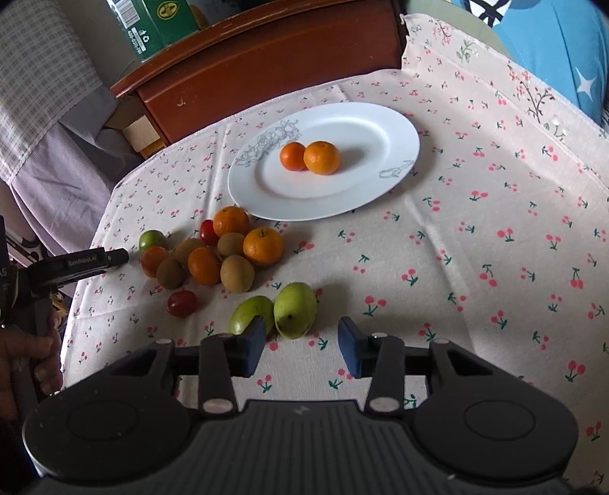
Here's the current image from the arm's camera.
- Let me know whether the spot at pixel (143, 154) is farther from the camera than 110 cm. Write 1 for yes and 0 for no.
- 0
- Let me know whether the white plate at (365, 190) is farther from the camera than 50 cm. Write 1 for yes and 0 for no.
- 0
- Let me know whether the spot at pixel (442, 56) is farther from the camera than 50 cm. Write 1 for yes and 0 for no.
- 0
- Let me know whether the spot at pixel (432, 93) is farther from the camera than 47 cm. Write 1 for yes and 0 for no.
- 0
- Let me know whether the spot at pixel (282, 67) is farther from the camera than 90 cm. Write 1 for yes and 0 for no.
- 0
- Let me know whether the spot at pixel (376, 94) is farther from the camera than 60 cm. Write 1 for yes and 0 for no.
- 0
